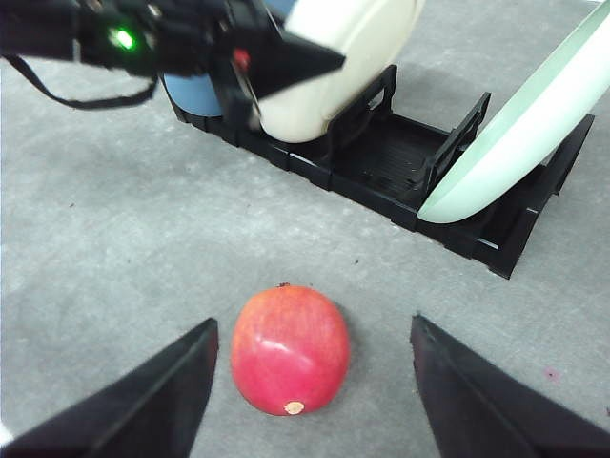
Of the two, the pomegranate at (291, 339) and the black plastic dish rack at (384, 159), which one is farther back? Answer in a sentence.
Between the pomegranate at (291, 339) and the black plastic dish rack at (384, 159), the one lying at greater depth is the black plastic dish rack.
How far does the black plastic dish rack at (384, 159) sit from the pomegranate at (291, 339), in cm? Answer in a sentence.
The distance of the pomegranate at (291, 339) from the black plastic dish rack at (384, 159) is about 23.6 cm.
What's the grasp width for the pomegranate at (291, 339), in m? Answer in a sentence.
Edge to edge, the pomegranate at (291, 339) spans 0.072 m.
